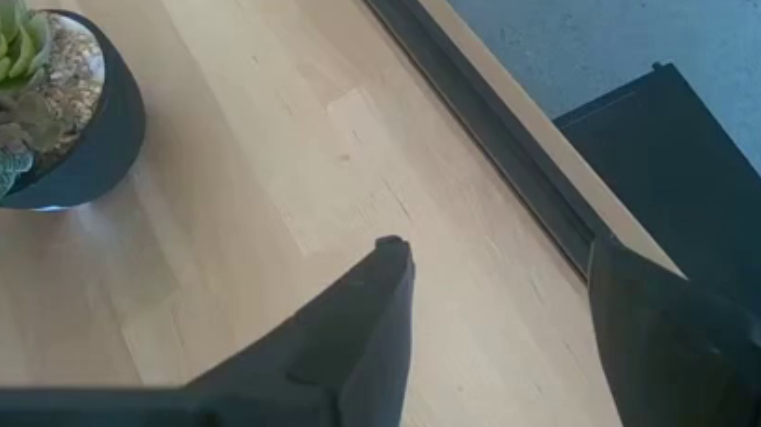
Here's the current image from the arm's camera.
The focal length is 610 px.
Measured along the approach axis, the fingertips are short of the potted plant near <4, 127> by 0.14 meters.
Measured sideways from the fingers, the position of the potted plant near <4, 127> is 0.19 meters to the left.
